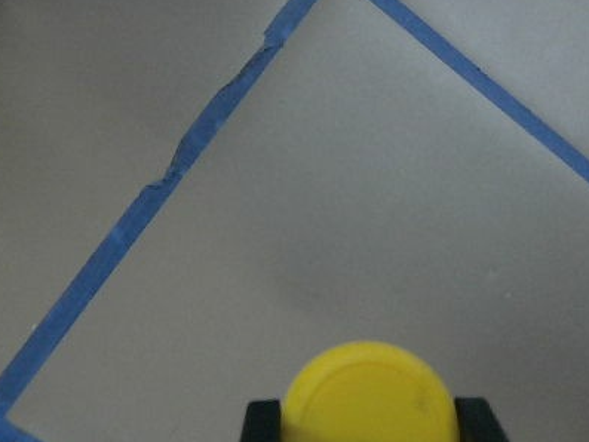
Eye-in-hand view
Q: Would the spot at pixel (153, 190) be more than 4 inches from the camera in this shot?
A: Yes.
Q: depth of the spot at pixel (568, 57) relative to the spot at pixel (129, 64), how much more
(Unit: inches) Tell me briefly.
A: 2.4 inches farther.
Q: How far into the scene is the spot at pixel (304, 92), counting from the camera (inches)? Tell me briefly.
A: The spot at pixel (304, 92) sits about 11.9 inches away.
Q: Please report the distance between the lens and the spot at pixel (398, 310). (Unit: inches) Tell me briefly.
A: About 12.0 inches.
